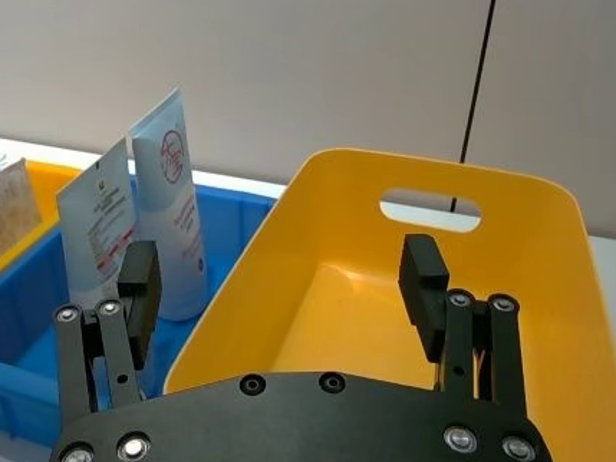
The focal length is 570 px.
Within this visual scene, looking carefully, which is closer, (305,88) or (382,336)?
(382,336)

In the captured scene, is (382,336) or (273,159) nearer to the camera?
(382,336)

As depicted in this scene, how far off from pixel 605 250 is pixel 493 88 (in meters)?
0.194

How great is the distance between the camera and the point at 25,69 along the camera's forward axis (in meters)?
0.655

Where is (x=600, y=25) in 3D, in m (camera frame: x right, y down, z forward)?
(0.253, -0.179, 0.498)

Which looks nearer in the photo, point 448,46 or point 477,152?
point 448,46

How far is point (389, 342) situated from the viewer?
459mm

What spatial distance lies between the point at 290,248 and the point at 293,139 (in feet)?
0.740

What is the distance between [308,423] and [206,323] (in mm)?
191

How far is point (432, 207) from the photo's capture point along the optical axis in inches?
25.25

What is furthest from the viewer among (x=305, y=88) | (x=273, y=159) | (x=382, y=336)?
(x=273, y=159)

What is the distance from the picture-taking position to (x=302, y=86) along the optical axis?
59.4 centimetres

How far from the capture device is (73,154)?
70.0cm

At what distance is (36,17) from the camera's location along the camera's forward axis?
2.004ft

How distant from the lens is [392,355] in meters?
0.448

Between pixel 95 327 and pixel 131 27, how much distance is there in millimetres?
524

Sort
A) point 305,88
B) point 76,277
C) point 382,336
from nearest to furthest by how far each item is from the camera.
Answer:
point 76,277, point 382,336, point 305,88

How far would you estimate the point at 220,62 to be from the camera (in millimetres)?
596

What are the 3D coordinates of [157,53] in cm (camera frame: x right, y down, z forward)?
(-16.8, -19.8, 60.6)

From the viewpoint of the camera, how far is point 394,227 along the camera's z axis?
0.493 m

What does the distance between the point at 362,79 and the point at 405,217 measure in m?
0.153

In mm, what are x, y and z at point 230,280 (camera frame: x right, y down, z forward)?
(-45, 28, 325)

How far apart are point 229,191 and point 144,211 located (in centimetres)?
12.6
